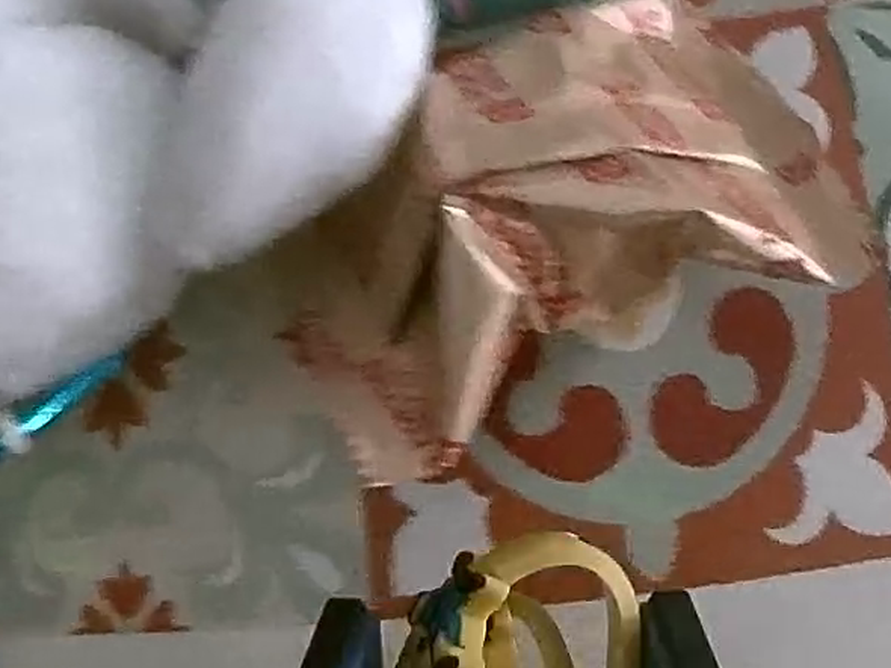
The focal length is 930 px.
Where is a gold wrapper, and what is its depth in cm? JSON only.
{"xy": [577, 156], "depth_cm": 12.4}
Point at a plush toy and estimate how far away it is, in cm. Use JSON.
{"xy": [40, 135], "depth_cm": 11.6}
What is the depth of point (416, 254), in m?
0.13
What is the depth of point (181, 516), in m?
0.15
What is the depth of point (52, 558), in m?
0.16
